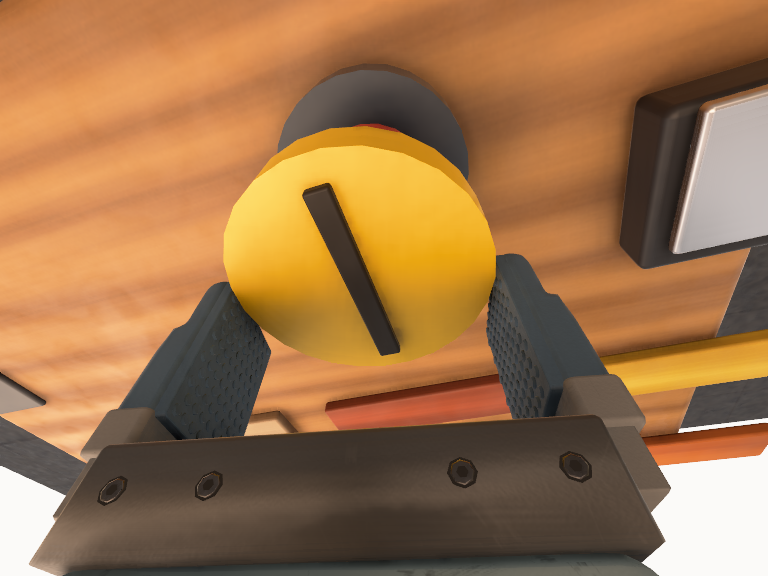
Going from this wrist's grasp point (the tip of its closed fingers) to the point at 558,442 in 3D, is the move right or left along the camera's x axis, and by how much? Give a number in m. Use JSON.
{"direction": "right", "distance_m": 0.035}

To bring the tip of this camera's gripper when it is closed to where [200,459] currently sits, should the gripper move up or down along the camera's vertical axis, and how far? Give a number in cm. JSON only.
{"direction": "down", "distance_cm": 2.4}

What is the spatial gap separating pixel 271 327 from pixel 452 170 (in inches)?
3.22

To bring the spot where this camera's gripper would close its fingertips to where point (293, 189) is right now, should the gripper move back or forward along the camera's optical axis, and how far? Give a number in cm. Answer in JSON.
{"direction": "back", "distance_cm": 3.7}

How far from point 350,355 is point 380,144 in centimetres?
8.0

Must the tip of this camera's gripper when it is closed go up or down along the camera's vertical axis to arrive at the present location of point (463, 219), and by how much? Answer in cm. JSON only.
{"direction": "up", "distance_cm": 2.7}

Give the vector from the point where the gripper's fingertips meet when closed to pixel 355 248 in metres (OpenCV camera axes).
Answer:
(-0.003, -0.019, -0.028)

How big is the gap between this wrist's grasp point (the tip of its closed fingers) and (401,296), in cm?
1.8

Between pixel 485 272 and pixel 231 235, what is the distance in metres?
0.08

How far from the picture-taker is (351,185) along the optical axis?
0.305 feet

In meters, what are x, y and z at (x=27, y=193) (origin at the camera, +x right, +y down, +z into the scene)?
(-0.214, -0.057, 0.211)

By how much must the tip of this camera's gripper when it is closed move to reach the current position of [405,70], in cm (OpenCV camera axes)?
(1.5, -10.8, 3.2)

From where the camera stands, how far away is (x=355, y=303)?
116mm

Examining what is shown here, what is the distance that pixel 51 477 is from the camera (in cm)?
254.3

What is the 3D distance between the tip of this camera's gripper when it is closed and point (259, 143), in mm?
120

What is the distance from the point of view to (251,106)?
7.00 inches

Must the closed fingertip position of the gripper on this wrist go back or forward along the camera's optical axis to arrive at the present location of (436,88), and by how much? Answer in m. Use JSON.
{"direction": "forward", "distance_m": 0.040}

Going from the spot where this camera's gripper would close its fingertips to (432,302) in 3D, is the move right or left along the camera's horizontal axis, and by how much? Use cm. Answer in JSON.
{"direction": "right", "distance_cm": 2.2}

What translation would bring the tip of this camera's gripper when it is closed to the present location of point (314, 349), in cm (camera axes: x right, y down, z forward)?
(-2.1, 1.6, 0.4)

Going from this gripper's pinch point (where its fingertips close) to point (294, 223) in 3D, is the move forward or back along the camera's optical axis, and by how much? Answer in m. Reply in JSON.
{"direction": "back", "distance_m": 0.030}
